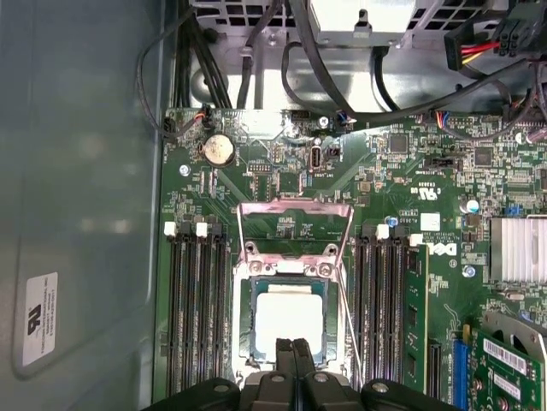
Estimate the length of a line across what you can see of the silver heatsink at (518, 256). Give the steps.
Physical span ≈ 4.1 cm
Endpoints: (518, 218), (518, 281)
Span in the image = 281 - 218 = 63 px
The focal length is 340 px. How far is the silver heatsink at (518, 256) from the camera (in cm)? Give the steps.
Distance from the camera = focal length · physical span / span in the image = 340 · 4.1 / 63 = 22.1 cm
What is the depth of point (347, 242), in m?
0.229
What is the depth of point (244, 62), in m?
0.250
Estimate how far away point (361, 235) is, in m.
0.219
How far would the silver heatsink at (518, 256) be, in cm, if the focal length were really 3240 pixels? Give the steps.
Distance from the camera = focal length · physical span / span in the image = 3240 · 4.1 / 63 = 210.9 cm
